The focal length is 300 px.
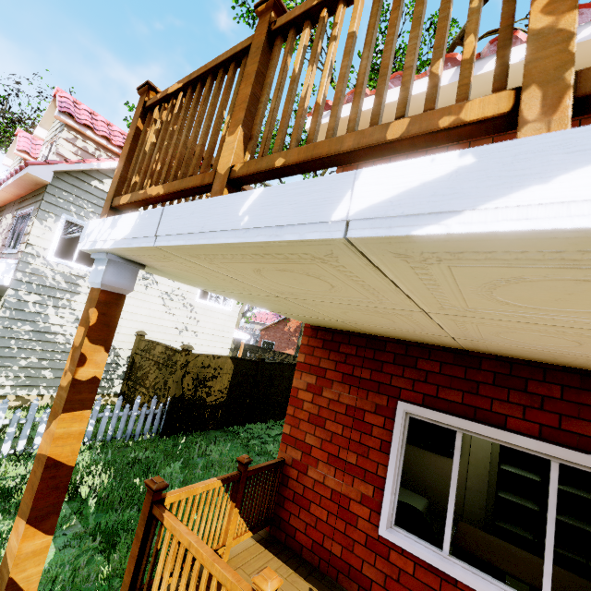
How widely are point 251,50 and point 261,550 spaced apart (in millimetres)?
4762

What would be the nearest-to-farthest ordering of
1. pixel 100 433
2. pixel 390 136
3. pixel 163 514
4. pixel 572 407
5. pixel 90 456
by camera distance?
1. pixel 390 136
2. pixel 163 514
3. pixel 572 407
4. pixel 90 456
5. pixel 100 433

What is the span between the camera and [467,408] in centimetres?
302

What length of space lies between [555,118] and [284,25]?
1262 mm

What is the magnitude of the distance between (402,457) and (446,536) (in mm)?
741

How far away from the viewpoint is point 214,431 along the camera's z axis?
30.8 ft

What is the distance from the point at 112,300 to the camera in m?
1.92

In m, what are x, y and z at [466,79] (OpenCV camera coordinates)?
(0.46, -0.58, 0.80)

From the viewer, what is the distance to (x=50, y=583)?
11.1ft

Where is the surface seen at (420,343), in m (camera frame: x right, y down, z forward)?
(1.45, 0.55, 3.43)

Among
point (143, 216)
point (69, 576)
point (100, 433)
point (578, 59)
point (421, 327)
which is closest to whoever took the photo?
point (143, 216)

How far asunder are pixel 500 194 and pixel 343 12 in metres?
1.11

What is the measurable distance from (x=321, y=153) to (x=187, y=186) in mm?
782

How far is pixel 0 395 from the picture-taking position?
25.3 feet

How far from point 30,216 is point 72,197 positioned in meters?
1.17

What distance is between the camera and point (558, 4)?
2.25 ft

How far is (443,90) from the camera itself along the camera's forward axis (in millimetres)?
3447

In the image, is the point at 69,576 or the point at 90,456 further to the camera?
the point at 90,456

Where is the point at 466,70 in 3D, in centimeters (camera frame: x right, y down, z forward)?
(47, -61, 80)

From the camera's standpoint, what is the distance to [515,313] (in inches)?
47.6

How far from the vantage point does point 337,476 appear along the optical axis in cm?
359

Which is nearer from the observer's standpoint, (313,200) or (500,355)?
(313,200)

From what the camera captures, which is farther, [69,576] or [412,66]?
[69,576]
